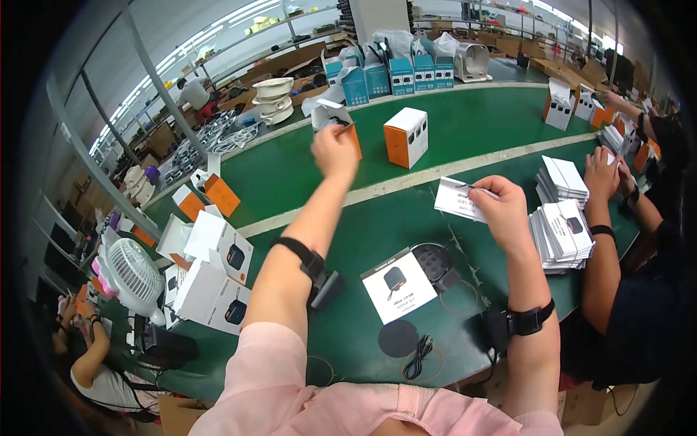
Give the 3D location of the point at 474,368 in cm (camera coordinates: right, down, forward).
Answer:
(18.3, 23.5, 26.0)

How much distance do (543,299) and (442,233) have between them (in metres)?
0.231

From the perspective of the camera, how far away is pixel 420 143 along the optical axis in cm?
50.3

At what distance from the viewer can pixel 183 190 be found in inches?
20.78

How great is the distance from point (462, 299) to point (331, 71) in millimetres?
931

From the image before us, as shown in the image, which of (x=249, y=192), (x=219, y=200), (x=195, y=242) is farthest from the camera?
(x=249, y=192)

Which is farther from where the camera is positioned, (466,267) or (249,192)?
(249,192)

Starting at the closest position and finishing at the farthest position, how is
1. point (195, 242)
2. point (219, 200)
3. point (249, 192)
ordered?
point (195, 242) → point (219, 200) → point (249, 192)

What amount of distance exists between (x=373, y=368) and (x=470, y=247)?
0.271m

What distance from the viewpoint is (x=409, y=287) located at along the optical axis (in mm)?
358

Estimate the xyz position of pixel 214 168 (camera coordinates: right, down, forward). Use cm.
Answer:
(-39.4, -14.2, 50.6)

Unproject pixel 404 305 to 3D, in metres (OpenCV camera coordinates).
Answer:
(0.076, 0.140, 0.345)

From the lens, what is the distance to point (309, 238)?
0.984 ft

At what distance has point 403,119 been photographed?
1.509ft

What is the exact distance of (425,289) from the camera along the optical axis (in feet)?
1.148

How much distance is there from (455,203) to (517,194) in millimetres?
92

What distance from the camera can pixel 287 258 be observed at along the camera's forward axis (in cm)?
27.5

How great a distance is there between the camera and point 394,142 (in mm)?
484

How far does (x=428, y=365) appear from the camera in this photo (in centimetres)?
28.1

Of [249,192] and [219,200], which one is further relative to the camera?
[249,192]

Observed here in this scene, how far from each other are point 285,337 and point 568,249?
42.7 cm

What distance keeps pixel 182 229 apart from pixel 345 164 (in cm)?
36.7
